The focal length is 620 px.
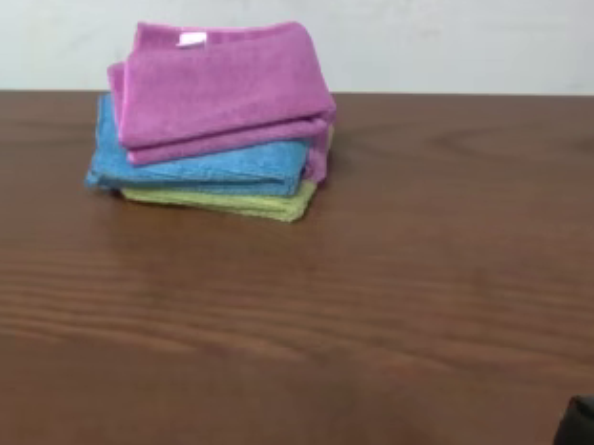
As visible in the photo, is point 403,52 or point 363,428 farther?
point 403,52

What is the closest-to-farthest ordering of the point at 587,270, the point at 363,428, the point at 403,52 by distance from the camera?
the point at 363,428
the point at 587,270
the point at 403,52

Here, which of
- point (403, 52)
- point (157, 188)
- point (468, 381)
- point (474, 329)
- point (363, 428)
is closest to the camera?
point (363, 428)

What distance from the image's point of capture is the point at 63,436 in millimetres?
291

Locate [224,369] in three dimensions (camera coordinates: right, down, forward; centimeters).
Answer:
(-3.8, 7.6, 32.3)

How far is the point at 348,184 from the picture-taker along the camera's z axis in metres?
0.472

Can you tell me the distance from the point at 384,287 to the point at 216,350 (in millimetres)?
107

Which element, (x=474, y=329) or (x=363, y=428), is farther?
(x=474, y=329)

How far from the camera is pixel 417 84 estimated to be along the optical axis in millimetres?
635

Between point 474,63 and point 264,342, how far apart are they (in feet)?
1.325

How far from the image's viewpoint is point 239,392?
1.017 feet

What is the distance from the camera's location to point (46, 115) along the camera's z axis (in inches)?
23.72

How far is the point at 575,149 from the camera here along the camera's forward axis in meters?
0.507

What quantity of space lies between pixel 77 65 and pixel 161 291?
0.392 metres

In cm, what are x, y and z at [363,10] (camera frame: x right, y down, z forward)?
(6.4, -20.6, 59.9)

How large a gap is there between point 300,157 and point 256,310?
11.3cm

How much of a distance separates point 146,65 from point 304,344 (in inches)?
8.80

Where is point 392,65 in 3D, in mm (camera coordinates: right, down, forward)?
(95, -158, 626)

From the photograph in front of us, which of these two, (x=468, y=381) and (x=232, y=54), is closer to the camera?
(x=468, y=381)

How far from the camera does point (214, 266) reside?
39.5cm

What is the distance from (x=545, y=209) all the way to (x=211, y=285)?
0.236m

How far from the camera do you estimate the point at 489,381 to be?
31.3cm

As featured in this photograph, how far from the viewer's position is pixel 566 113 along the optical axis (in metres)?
0.564
